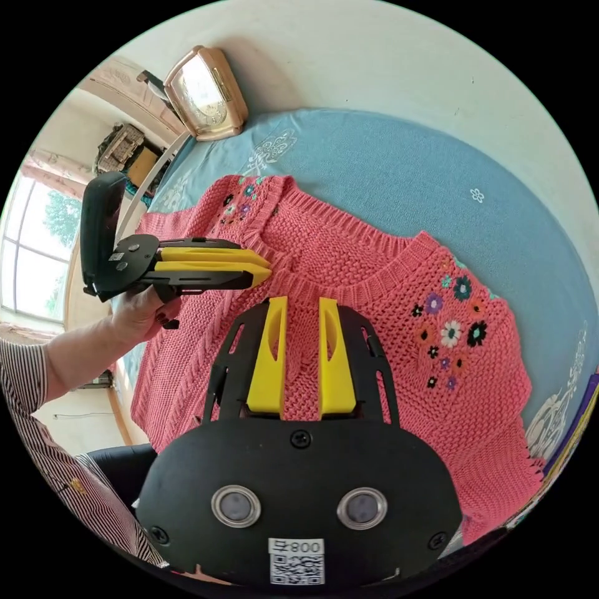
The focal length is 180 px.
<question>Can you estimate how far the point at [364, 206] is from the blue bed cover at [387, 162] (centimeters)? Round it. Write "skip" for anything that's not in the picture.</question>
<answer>9 centimetres</answer>
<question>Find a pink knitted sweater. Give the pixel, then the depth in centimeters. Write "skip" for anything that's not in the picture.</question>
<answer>[387, 324], 16 centimetres</answer>
